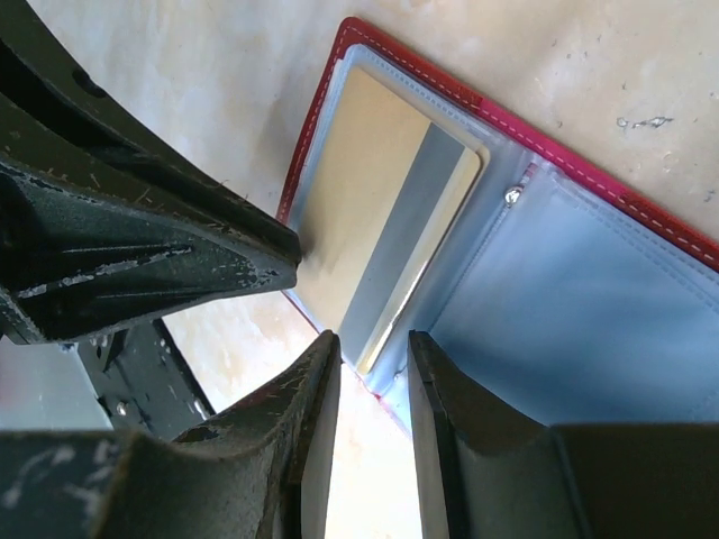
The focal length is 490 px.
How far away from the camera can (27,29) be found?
0.133 meters

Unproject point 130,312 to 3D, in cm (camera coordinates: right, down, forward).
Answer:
(-7.3, 1.4, 15.9)

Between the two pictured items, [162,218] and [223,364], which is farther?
[223,364]

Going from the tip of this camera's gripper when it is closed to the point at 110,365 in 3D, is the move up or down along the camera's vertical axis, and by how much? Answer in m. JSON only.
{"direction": "down", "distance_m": 0.043}

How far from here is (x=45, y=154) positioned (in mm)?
120

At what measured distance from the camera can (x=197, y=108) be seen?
0.228 metres

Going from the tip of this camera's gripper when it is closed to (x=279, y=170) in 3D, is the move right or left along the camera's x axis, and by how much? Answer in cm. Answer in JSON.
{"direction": "left", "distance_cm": 3.6}

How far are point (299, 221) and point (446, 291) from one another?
0.064 m

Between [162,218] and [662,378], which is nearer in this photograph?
[662,378]

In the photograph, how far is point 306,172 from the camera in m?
0.173

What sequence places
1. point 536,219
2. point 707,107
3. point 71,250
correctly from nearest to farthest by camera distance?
point 707,107
point 536,219
point 71,250

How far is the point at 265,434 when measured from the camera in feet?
0.240

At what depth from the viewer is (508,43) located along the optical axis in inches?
4.83

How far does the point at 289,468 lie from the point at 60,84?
0.125 m

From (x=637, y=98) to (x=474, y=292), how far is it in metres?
0.062

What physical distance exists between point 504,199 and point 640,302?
0.136ft

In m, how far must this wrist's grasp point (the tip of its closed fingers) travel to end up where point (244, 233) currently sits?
0.052

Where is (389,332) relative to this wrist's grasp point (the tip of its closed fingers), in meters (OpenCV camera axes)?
(0.004, -0.001, 0.005)

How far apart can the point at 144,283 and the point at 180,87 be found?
0.397ft

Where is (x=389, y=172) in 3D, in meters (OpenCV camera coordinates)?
(0.009, -0.029, 0.144)

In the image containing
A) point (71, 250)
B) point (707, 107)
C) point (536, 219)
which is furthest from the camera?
point (71, 250)

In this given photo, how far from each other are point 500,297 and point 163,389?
23.7 centimetres

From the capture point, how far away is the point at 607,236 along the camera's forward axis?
0.110 meters

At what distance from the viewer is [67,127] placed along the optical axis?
0.459 ft

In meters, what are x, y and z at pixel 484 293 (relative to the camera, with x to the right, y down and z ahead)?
(0.035, 0.007, 0.132)

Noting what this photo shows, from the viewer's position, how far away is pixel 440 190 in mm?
132

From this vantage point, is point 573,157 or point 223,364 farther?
point 223,364
